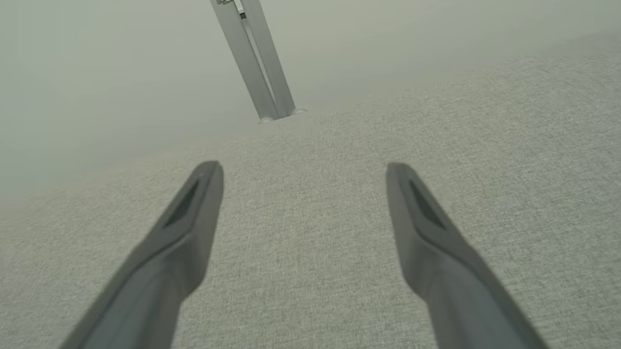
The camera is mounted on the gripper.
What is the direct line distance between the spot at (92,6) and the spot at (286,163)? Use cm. 53.9 centimeters
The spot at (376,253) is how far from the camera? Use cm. 26.2 centimeters
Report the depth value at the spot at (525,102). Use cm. 35.5 centimeters
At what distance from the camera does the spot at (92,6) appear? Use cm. 66.4 centimeters
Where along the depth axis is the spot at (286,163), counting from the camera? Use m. 0.375 meters
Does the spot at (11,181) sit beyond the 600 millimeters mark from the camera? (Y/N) Y
